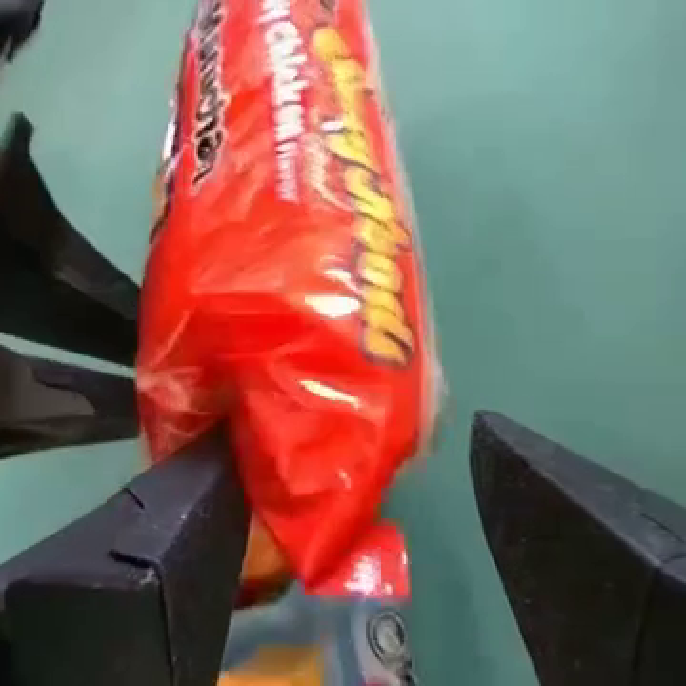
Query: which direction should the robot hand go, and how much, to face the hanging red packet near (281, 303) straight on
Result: 1.6 cm left / 3.2 cm up.
